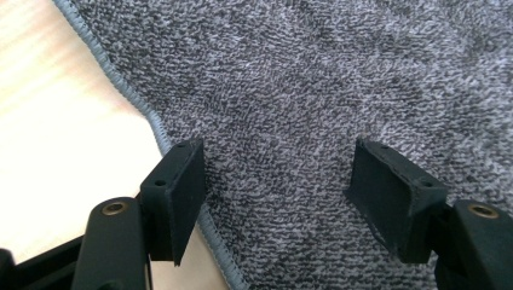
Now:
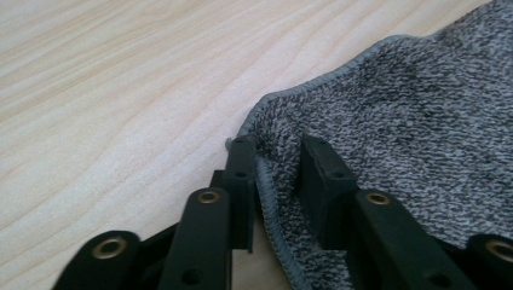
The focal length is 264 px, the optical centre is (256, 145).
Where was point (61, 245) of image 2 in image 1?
out of view
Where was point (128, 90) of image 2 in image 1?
out of view
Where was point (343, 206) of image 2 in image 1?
on the gripper
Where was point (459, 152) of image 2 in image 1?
out of view
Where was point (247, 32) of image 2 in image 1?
out of view
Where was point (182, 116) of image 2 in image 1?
out of view
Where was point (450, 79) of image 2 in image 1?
out of view
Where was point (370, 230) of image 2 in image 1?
on the gripper
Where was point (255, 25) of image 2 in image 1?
out of view
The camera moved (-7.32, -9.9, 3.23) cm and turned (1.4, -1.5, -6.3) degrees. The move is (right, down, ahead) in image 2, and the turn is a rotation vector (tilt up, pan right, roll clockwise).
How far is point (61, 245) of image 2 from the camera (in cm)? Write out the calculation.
Same point in image 1: out of view, so can't triangulate
Depth ≈ 10.4 cm
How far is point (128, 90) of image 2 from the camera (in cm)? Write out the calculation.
Same point in image 1: out of view, so can't triangulate
Depth ≈ 13.0 cm
